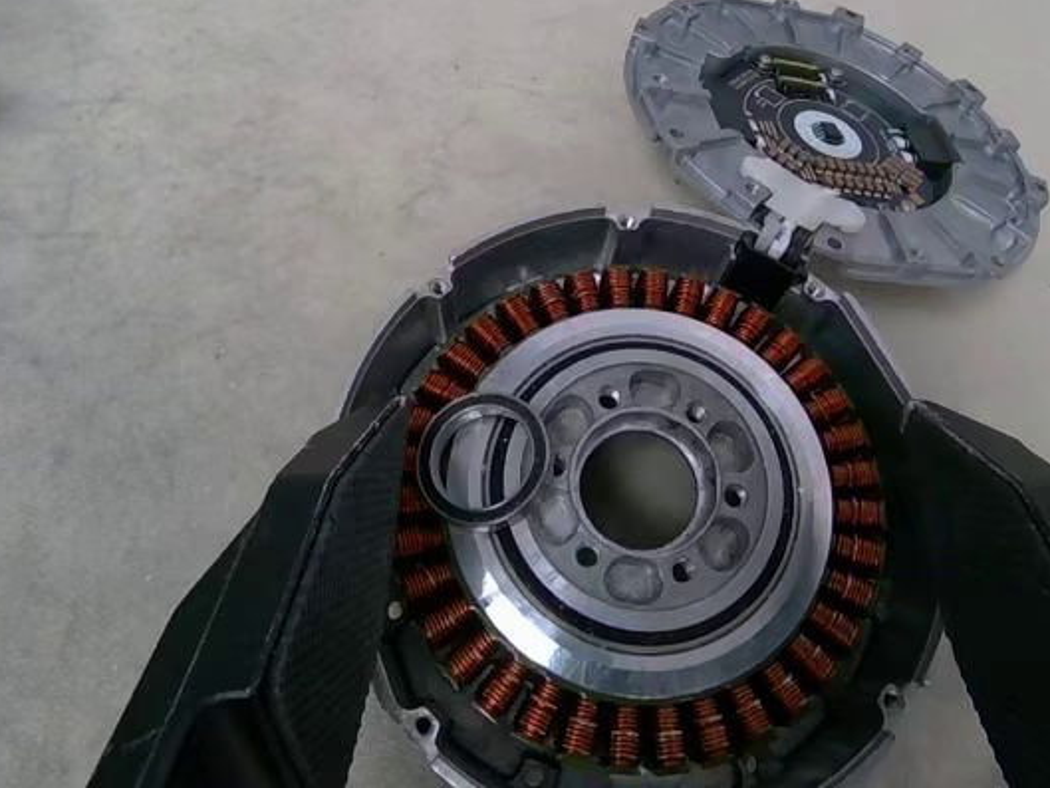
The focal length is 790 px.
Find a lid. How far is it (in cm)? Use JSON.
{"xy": [834, 155], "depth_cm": 14.0}
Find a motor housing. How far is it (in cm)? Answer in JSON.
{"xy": [642, 489], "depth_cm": 10.6}
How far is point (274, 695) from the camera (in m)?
0.060
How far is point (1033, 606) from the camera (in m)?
0.071
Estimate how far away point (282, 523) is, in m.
0.073
